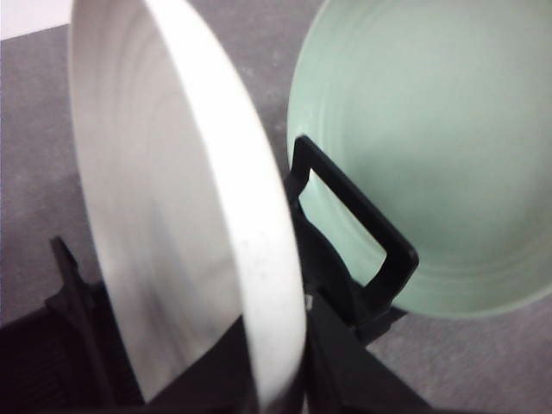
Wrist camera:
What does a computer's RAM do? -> Temporarily holds data in use
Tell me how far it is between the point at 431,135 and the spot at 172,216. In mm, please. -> Approx. 155 mm
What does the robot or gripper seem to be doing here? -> Apparently handling or placing dishes
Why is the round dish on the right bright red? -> It isn't red; it's pale green.
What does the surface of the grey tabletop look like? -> Mottled, with a slightly speckled look
